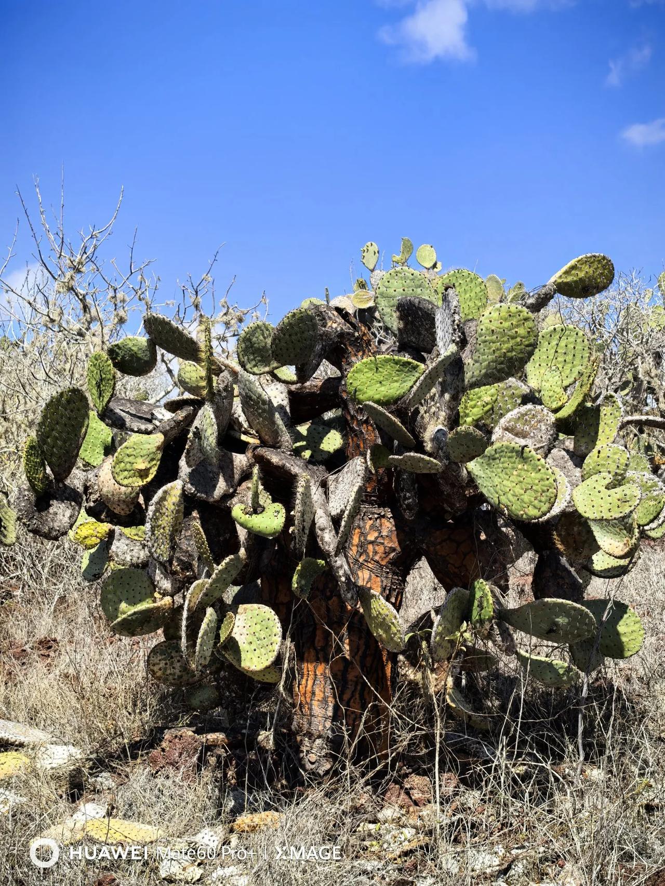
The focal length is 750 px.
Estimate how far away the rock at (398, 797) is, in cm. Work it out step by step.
Opposite edges: (385, 791), (413, 805)
Actual span ~ 10.7 cm
Span in pixels = sqrt((413 - 385)**2 + (805 - 791)**2) = 31 px
Distance = focal length * actual span / span in pixels = 750 * 10.7 / 31 = 258.9 cm
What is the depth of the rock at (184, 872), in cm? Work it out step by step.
Opposite edges: (159, 868), (202, 872)
Actual span ~ 12.3 cm
Span in pixels = sqrt((202 - 159)**2 + (872 - 868)**2) = 43 px
Distance = focal length * actual span / span in pixels = 750 * 12.3 / 43 = 214.5 cm
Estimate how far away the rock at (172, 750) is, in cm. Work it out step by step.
Opposite edges: (149, 754), (199, 754)
Actual span ~ 19.2 cm
Span in pixels = 199 - 149 = 50 px
Distance = focal length * actual span / span in pixels = 750 * 19.2 / 50 = 288.0 cm
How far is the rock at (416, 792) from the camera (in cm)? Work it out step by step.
Opposite edges: (418, 775), (418, 806)
Actual span ~ 10.7 cm
Span in pixels = 806 - 775 = 31 px
Distance = focal length * actual span / span in pixels = 750 * 10.7 / 31 = 258.9 cm
